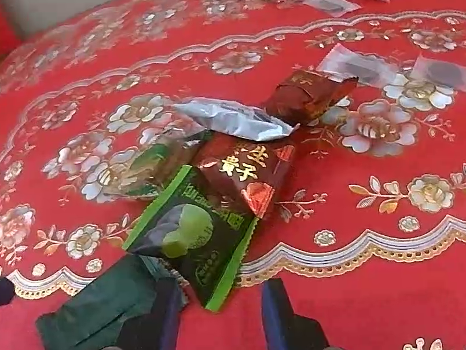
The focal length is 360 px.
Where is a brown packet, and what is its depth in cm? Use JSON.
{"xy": [244, 170], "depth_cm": 20.5}
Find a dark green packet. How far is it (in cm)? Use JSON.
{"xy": [202, 238], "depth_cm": 18.2}
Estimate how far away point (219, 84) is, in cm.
31.2
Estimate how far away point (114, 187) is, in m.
0.27
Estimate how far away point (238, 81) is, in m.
0.31
